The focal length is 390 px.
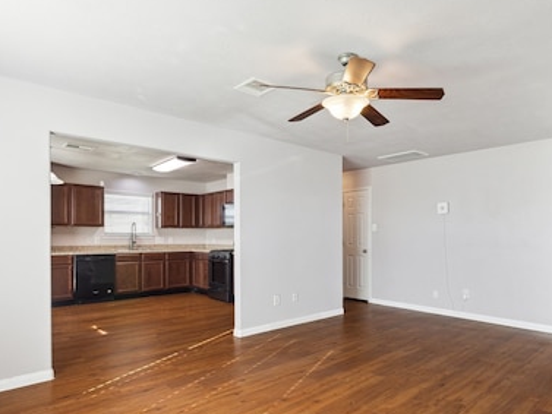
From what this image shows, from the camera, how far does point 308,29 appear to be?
7.87ft

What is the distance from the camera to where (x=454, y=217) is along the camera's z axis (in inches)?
215

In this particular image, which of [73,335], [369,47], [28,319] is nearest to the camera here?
[369,47]

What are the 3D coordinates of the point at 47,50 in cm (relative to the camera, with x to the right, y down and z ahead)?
(-148, -102, 291)

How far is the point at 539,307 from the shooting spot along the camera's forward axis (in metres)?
4.46

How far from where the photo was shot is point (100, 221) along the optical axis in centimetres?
765

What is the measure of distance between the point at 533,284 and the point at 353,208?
332 centimetres

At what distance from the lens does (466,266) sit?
17.2 feet

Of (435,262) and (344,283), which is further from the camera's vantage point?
(344,283)

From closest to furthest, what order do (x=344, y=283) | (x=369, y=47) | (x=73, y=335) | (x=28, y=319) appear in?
1. (x=369, y=47)
2. (x=28, y=319)
3. (x=73, y=335)
4. (x=344, y=283)

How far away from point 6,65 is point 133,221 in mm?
5533

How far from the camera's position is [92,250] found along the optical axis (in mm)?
7773

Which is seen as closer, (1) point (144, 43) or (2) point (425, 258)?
(1) point (144, 43)

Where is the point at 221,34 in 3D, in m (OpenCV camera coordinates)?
(-0.30, -1.04, 2.54)

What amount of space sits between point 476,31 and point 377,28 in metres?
0.60

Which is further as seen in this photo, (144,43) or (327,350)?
(327,350)

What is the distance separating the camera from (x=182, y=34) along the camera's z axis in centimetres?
258

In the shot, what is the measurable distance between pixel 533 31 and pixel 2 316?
14.0ft

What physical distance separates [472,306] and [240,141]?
3.90 metres

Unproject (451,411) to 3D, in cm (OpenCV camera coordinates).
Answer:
(123, 143, 245)

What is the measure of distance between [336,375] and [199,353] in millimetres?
1515

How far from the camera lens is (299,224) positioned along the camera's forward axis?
530cm

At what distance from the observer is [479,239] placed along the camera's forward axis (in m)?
5.16
